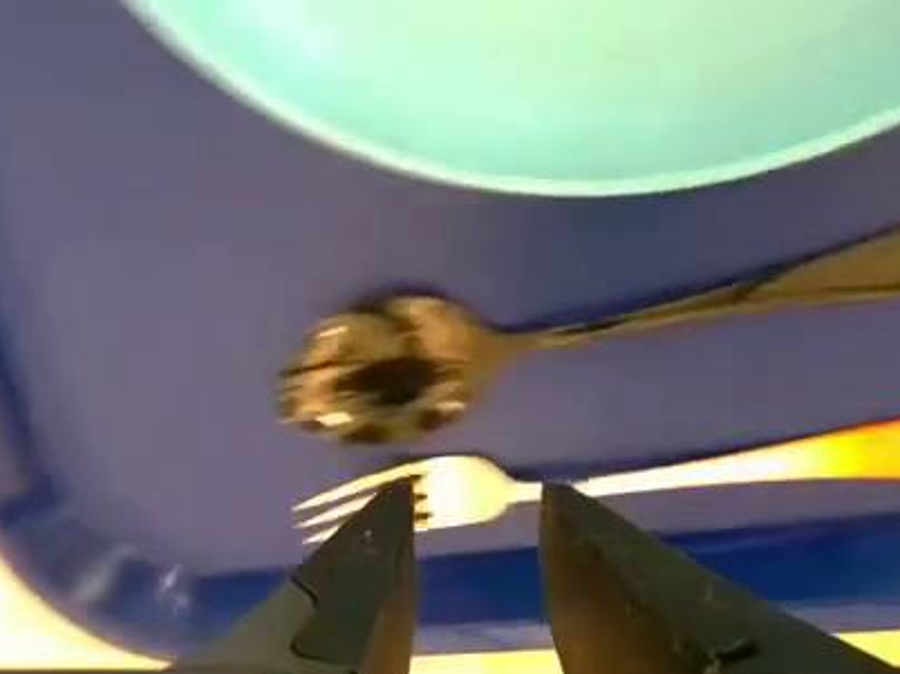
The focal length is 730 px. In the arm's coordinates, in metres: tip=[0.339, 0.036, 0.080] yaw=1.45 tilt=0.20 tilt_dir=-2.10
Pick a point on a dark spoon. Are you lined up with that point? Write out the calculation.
Dark spoon: pixel (589, 334)
Spot straight below the gripper: (514, 393)
Gap right in the image ~ 0.018 m
Gap up in the image ~ 0.016 m
Image right, in the arm's axes = (cos(yaw), sin(yaw)) = (cos(1.45), sin(1.45)) = (0.121, 0.993)
Image up, in the arm's axes = (-sin(yaw), cos(yaw)) = (-0.993, 0.121)
Move = gap right * image right + gap up * image up = 0.018 * (0.121, 0.993) + 0.016 * (-0.993, 0.121) = (-0.014, 0.020) m
Target = tip + move = (0.339, 0.036) + (-0.014, 0.020) = (0.325, 0.056) m
Length of the move = sqrt((-0.014)**2 + 0.020**2) = 0.024 m
Lined up (within 0.02 m)? 0.024 >= 0.02, so no
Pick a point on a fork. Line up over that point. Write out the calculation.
Fork: pixel (746, 460)
Spot straight below the gripper: (514, 393)
Gap right in the image ~ 0.058 m
Gap up in the image ~ -0.014 m
Image right, in the arm's axes = (cos(yaw), sin(yaw)) = (cos(1.45), sin(1.45)) = (0.121, 0.993)
Image up, in the arm's axes = (-sin(yaw), cos(yaw)) = (-0.993, 0.121)
Move = gap right * image right + gap up * image up = 0.058 * (0.121, 0.993) + (-0.014) * (-0.993, 0.121) = (0.021, 0.056) m
Target = tip + move = (0.339, 0.036) + (0.021, 0.056) = (0.360, 0.092) m
Length of the move = sqrt(0.021**2 + 0.056**2) = 0.060 m
Already lined up (within 0.02 m)? 0.060 >= 0.02, so no
